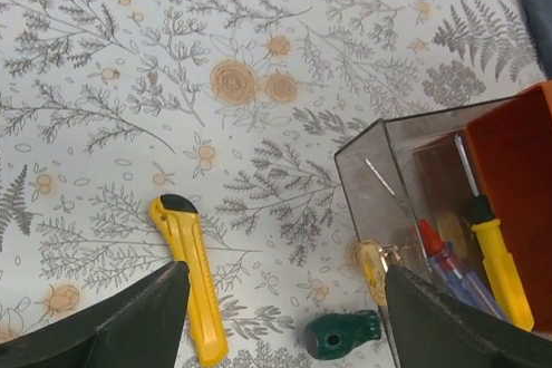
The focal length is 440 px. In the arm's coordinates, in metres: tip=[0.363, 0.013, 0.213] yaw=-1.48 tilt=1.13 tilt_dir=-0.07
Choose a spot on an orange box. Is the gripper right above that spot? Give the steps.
Orange box: at (545, 154)
Going straight down, the gripper lands at: (206, 296)
Gap right in the image ≈ 0.240 m
Gap up in the image ≈ 0.109 m
Image right, in the arm's axes = (cos(yaw), sin(yaw)) = (cos(-1.48), sin(-1.48)) = (0.091, -0.996)
Image up, in the arm's axes = (-sin(yaw), cos(yaw)) = (0.996, 0.091)
Move = gap right × image right + gap up × image up = 0.240 × (0.091, -0.996) + 0.109 × (0.996, 0.091) = (0.130, -0.229) m
New position = tip + move = (0.363, 0.013) + (0.130, -0.229) = (0.493, -0.216) m
Distance to move = √(0.130² + (-0.229)²) = 0.263 m
Lined up (within 0.02 m)? 0.263 ≥ 0.02, so no
